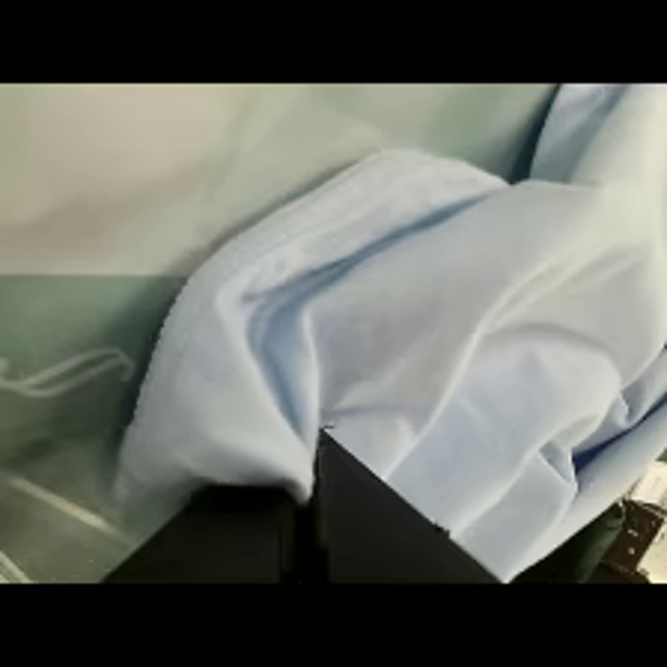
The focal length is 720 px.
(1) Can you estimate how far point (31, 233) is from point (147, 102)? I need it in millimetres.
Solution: 28 millimetres
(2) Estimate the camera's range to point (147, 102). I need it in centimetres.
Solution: 11.6 centimetres
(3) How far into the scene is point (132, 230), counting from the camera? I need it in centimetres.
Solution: 12.5 centimetres
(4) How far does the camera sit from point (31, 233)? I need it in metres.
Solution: 0.110 metres
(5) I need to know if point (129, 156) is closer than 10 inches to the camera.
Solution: yes
